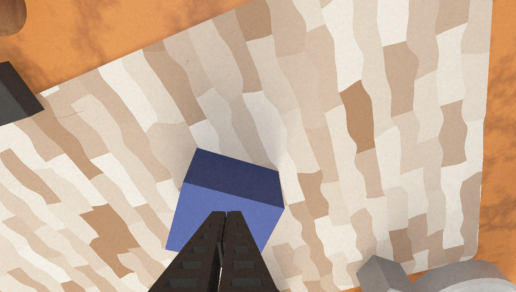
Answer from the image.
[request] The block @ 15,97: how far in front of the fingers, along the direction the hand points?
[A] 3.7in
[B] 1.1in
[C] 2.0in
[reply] C
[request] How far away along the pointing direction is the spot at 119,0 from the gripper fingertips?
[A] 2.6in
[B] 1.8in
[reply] A
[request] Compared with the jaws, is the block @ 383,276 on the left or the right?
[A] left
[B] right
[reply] B
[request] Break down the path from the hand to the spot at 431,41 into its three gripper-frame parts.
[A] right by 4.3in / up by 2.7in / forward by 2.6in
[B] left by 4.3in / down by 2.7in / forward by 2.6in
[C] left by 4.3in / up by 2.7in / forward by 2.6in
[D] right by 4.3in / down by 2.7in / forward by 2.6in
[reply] A
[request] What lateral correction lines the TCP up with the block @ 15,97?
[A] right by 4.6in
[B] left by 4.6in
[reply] B
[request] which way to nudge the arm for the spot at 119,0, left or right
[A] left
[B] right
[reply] A
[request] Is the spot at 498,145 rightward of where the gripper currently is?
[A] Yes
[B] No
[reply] A
